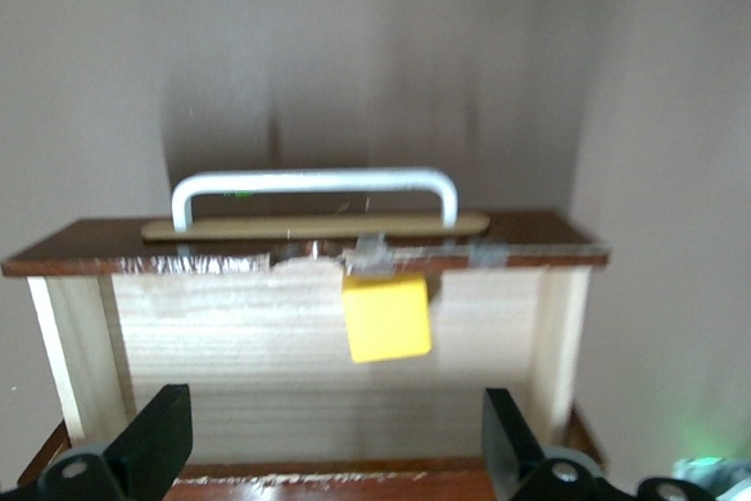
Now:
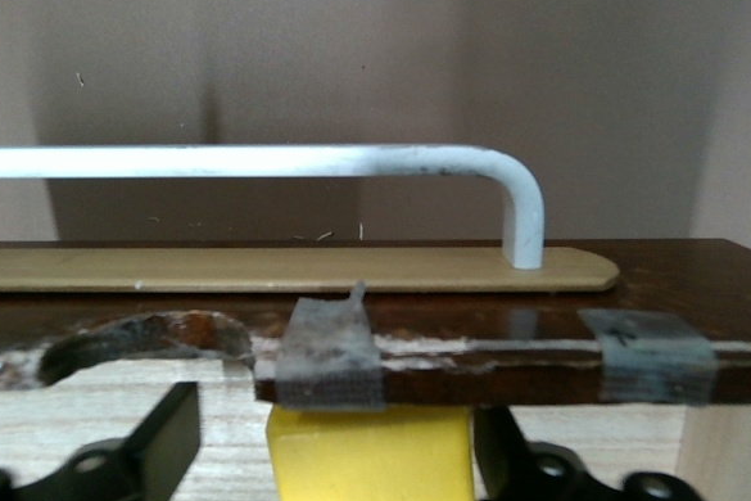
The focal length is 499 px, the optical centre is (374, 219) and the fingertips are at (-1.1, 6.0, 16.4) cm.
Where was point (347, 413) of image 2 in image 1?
[378, 278]
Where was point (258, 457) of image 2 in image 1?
[322, 324]
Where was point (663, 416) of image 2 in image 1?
[526, 296]
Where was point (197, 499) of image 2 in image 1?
[292, 346]
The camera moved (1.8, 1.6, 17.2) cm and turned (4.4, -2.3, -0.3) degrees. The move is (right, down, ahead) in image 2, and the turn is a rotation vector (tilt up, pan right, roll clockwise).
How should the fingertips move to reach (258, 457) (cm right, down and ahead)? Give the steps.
Same point in image 1: (322, 324)
Lens distortion: small
With the camera's turn undone = (322, 324) rotated by (-4.4, 2.3, 0.3) degrees = (341, 364)
Parallax in y = 364 - 457 = -93 px
Pixels from centre = 364 - 219 = 145 px
Depth = (focal length × move down - pixels from centre × move ahead) / parallax = (499 × 1.6 - 145 × 17.2) / (-93) = (798.4 - 2494) / (-93) = -1695.6 / (-93) = 18.2 cm
Right of the camera = (x - centre x) × depth / focal length = (258 - 374) × 18.2 / 499 = -4.2 cm
Down from the camera = (y - centre y) × depth / focal length = (457 - 219) × 18.2 / 499 = 8.7 cm
Offset = (right, down, depth) - fingertips = (-4.2, 8.7, 18.2) - (-1.1, 6.0, 16.4) = (-3.1, 2.7, 1.8) cm
Would closing now pinch that exact spot? no
